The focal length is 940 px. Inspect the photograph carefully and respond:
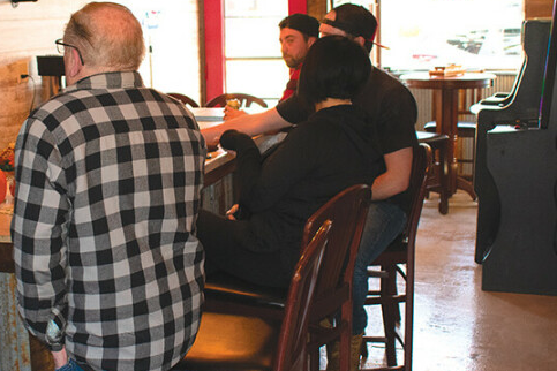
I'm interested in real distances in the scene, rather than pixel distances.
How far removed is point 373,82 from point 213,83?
4.94 metres

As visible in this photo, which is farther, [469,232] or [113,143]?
[469,232]

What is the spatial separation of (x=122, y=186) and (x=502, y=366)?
2817 mm

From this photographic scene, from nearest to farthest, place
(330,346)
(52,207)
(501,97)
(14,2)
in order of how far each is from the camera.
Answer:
(52,207), (330,346), (14,2), (501,97)

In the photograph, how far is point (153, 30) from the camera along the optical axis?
7319 mm

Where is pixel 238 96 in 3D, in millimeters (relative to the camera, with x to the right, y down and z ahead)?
(-258, -567, 5920)

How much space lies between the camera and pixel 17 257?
1940 mm

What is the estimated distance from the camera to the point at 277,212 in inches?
105

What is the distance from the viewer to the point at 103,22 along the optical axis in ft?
6.56

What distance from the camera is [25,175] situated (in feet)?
6.22

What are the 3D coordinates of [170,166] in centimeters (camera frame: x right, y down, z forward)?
(-23, -4, 201)

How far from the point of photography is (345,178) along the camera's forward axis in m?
2.70

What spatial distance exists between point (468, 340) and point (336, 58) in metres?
2.19

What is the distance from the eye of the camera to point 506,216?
5.37 meters

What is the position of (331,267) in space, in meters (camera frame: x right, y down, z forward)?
(0.14, 0.22, 2.53)

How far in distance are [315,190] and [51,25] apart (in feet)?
11.8

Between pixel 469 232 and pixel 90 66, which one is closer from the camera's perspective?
pixel 90 66

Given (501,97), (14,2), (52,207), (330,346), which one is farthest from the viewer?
(501,97)

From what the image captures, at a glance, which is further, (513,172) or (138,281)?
(513,172)

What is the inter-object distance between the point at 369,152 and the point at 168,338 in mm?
1012

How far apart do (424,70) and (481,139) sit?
3760mm

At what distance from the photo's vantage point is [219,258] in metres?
2.73

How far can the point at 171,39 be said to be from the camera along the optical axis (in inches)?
304
